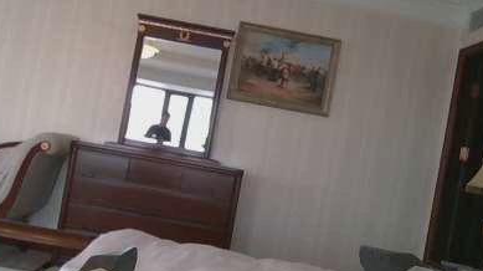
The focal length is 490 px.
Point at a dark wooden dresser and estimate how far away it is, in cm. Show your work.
Location: (180, 199)
Opposite edges: (66, 185), (235, 206)
Span in the image = sqrt((235 - 66)^2 + (206 - 185)^2) = 170 px
Real span ≈ 108.2 cm
Depth = focal length * real span / span in the image = 490 * 108.2 / 170 = 311.9 cm
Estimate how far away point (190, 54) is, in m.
3.561
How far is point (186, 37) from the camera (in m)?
3.540
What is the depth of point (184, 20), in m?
3.592
